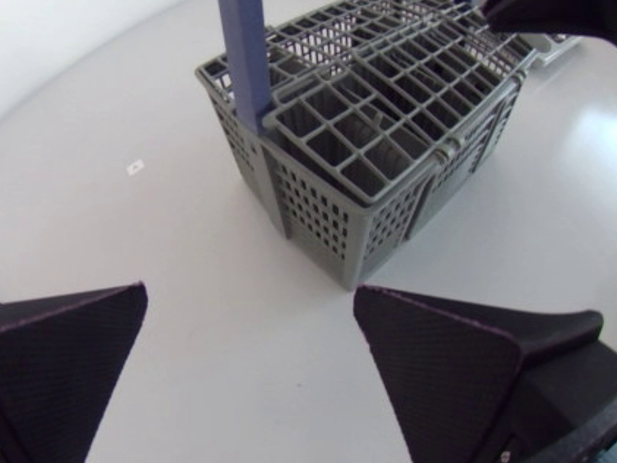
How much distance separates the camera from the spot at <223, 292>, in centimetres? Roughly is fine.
24
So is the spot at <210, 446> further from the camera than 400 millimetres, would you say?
No.
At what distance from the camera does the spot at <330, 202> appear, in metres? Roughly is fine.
0.15
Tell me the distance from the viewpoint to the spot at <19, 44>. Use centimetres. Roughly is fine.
34
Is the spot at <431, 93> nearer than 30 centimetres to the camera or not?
Yes.
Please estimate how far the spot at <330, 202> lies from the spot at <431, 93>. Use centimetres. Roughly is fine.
9
